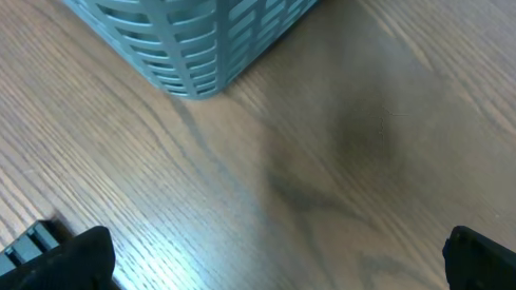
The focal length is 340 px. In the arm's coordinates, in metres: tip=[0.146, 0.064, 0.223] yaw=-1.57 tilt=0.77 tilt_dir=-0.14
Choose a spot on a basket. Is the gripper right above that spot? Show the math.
Basket: at (188, 0)
Going straight down, the gripper lands at: (242, 239)
Error right in the picture: about -0.037 m
Error up in the picture: about 0.106 m
Picture right, in the arm's axes = (cos(yaw), sin(yaw)) = (cos(-1.57), sin(-1.57)) = (0.001, -1.000)
Picture up, in the arm's axes = (-sin(yaw), cos(yaw)) = (1.000, 0.001)
Move = error right * picture right + error up * picture up = -0.037 * (0.001, -1.000) + 0.106 * (1.000, 0.001) = (0.106, 0.037) m
Goal = tip + move = (0.146, 0.064) + (0.106, 0.037) = (0.252, 0.101) m
Length of the move = sqrt(0.106^2 + 0.037^2) = 0.112 m
Lined up (within 0.02 m)? 0.112 >= 0.02, so no
